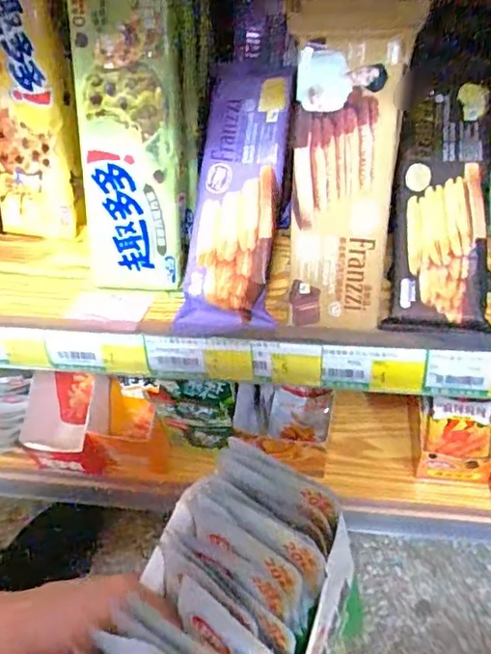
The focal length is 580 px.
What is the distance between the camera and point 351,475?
24.82 inches

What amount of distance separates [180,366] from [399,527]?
33.8 centimetres

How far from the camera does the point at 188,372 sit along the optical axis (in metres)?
0.429

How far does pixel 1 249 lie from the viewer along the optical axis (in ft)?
1.610

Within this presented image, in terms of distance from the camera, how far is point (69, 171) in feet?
1.473

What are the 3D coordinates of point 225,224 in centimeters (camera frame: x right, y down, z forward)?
(-1.4, -7.4, 41.4)

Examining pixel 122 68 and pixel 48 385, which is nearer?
pixel 122 68

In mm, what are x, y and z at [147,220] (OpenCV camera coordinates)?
(-70, -76, 412)

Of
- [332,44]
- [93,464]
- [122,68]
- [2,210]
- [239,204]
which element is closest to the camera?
[332,44]

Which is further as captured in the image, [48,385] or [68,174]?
[48,385]

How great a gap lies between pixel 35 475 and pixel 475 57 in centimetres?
59.5

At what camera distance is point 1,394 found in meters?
0.631

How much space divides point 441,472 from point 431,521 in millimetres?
55

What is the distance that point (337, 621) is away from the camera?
300 mm

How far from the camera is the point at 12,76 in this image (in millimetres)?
431

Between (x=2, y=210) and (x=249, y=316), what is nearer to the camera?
(x=249, y=316)

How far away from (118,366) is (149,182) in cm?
13.6

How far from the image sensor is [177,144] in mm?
392

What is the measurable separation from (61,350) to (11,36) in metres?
0.229

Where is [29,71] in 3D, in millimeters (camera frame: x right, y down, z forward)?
(-157, -186, 422)

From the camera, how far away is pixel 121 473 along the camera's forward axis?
63.5 cm

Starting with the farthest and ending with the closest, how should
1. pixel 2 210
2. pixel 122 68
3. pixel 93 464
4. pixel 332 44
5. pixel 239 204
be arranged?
pixel 93 464 → pixel 2 210 → pixel 239 204 → pixel 122 68 → pixel 332 44

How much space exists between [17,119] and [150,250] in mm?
147
